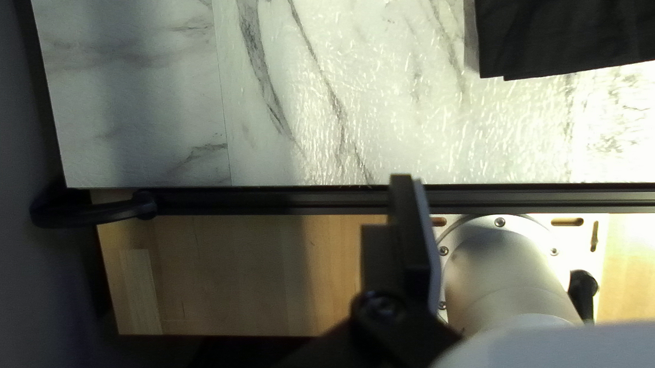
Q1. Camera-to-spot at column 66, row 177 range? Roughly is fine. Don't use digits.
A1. Fifty-four centimetres

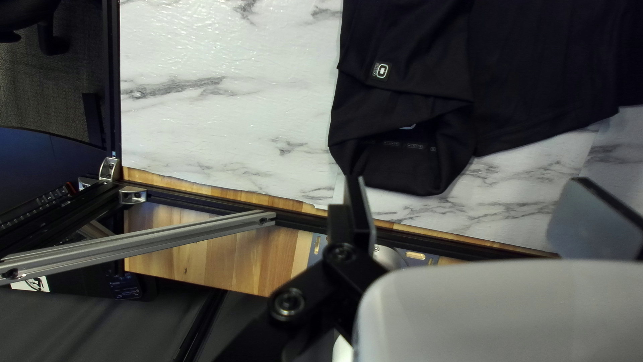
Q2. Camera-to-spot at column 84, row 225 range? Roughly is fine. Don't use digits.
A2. Forty-two centimetres

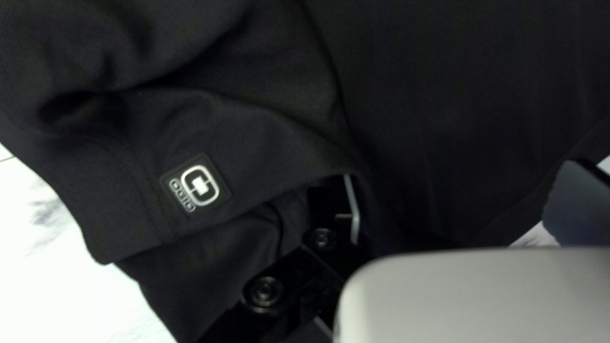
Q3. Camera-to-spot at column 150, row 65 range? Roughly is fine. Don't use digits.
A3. Fourteen centimetres

